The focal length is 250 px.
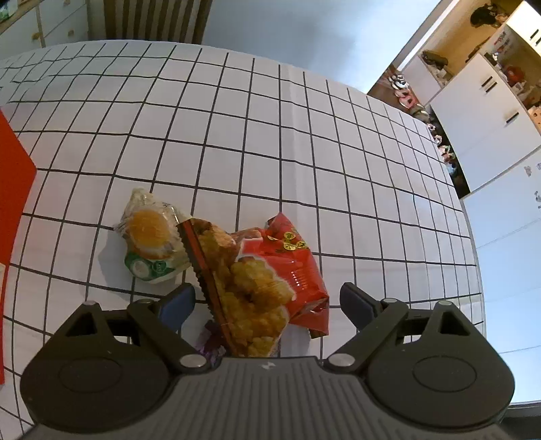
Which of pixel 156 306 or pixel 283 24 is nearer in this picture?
pixel 156 306

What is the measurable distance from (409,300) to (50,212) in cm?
35.0

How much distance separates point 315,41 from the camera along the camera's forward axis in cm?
76.7

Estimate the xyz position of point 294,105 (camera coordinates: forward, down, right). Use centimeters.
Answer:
(27.7, -14.2, 3.2)

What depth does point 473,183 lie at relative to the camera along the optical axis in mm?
1415

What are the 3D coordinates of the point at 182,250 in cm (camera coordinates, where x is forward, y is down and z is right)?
(15.1, 1.6, -5.3)

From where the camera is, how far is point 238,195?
21.1cm

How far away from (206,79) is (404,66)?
9.085ft

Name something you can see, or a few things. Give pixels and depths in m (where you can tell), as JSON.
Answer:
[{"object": "red box", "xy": [14, 190]}, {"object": "red chip bag", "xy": [291, 271], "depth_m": 0.135}, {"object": "wrapped bun", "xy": [152, 237], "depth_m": 0.146}, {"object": "checked tablecloth", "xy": [271, 135], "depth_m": 0.247}]

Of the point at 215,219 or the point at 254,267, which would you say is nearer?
the point at 254,267

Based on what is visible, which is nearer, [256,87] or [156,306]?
[156,306]

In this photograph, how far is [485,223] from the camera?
129.5cm

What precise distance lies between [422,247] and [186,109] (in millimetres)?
305

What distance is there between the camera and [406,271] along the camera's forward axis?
24.1cm

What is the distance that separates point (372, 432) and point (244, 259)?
10.4 centimetres

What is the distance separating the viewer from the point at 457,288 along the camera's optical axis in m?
0.263

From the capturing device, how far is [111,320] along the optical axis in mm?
75

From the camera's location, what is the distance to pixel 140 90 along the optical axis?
0.220m
